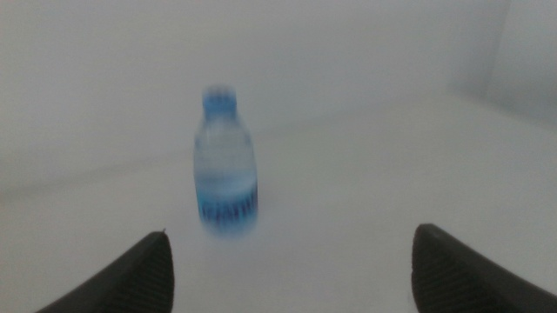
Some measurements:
Q: Could you work out how far sideways the hand has to go to line up with the bottle?
A: 5.5 centimeters to the left
Q: Tool tip moves 17 centimeters along its heading. Still short of the bottle afterwards? (yes/no)
A: yes
